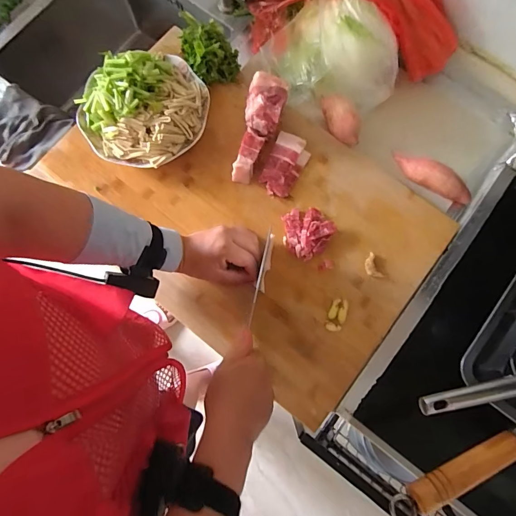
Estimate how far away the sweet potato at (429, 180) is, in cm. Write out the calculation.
Endpoints: (394, 155), (470, 195)
Actual size ≈ 13.7 cm
Size in the image = √((470 - 394)² + (195 - 155)²) = 86 px
Focal length ≈ 360 px
Depth = focal length · actual size / size in the image = 360 · 13.7 / 86 = 57.3 cm
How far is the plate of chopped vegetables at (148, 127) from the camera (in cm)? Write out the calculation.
Endpoints: (96, 154), (200, 79)
Actual size ≈ 20.1 cm
Size in the image = √((200 - 96)² + (154 - 79)²) = 128 px
Depth = focal length · actual size / size in the image = 360 · 20.1 / 128 = 56.5 cm
